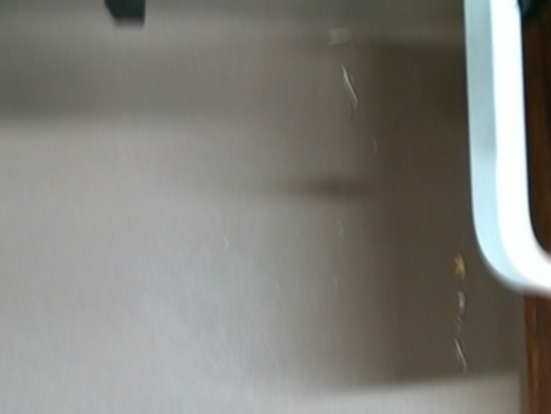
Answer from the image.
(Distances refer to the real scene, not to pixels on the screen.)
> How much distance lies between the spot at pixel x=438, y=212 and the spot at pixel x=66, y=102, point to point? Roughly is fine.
around 0.18 m
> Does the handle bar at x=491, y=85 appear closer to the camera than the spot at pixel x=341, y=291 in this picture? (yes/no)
yes
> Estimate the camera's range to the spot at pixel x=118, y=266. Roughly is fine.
around 0.26 m
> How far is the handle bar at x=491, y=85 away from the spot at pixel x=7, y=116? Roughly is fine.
around 0.20 m
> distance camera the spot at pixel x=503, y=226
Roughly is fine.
around 0.14 m
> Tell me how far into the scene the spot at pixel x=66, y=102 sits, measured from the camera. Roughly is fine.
around 0.26 m
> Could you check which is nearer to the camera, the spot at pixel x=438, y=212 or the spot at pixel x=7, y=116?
the spot at pixel x=7, y=116
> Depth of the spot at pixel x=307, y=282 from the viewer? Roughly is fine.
around 0.28 m
